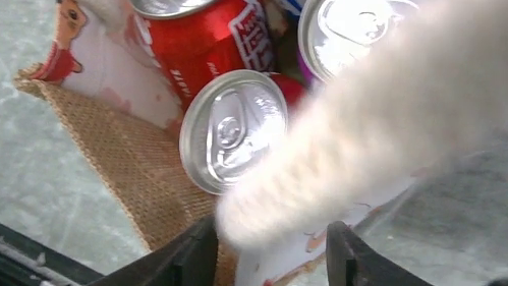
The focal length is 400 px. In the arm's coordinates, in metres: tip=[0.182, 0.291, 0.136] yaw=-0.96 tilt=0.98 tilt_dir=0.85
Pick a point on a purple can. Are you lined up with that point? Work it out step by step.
Purple can: pixel (361, 15)
Going straight down, the gripper lands at: (279, 225)
Error right in the image ≈ 0.030 m
Error up in the image ≈ 0.080 m
Image right, in the arm's axes = (cos(yaw), sin(yaw)) = (cos(-0.96), sin(-0.96)) = (0.574, -0.819)
Image up, in the arm's axes = (-sin(yaw), cos(yaw)) = (0.819, 0.574)
Move = error right × image right + error up × image up = 0.030 × (0.574, -0.819) + 0.080 × (0.819, 0.574) = (0.083, 0.021) m
New position = tip + move = (0.182, 0.291) + (0.083, 0.021) = (0.265, 0.312) m
Distance to move = √(0.083² + 0.021²) = 0.086 m
Lined up (within 0.02 m)? 0.086 ≥ 0.02, so no
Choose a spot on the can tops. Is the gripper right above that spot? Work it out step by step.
Can tops: pixel (234, 128)
Going straight down, the gripper lands at: (279, 225)
Error right in the image ≈ -0.020 m
Error up in the image ≈ 0.039 m
Image right, in the arm's axes = (cos(yaw), sin(yaw)) = (cos(-0.96), sin(-0.96)) = (0.574, -0.819)
Image up, in the arm's axes = (-sin(yaw), cos(yaw)) = (0.819, 0.574)
Move = error right × image right + error up × image up = -0.020 × (0.574, -0.819) + 0.039 × (0.819, 0.574) = (0.020, 0.039) m
New position = tip + move = (0.182, 0.291) + (0.020, 0.039) = (0.202, 0.330) m
Distance to move = √(0.020² + 0.039²) = 0.044 m
Lined up (within 0.02 m)? 0.044 ≥ 0.02, so no
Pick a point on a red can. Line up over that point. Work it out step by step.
Red can: pixel (193, 0)
Going straight down, the gripper lands at: (279, 225)
Error right in the image ≈ -0.041 m
Error up in the image ≈ 0.096 m
Image right, in the arm's axes = (cos(yaw), sin(yaw)) = (cos(-0.96), sin(-0.96)) = (0.574, -0.819)
Image up, in the arm's axes = (-sin(yaw), cos(yaw)) = (0.819, 0.574)
Move = error right × image right + error up × image up = -0.041 × (0.574, -0.819) + 0.096 × (0.819, 0.574) = (0.055, 0.089) m
New position = tip + move = (0.182, 0.291) + (0.055, 0.089) = (0.237, 0.380) m
Distance to move = √(0.055² + 0.089²) = 0.105 m
Lined up already (within 0.02 m)? 0.105 ≥ 0.02, so no
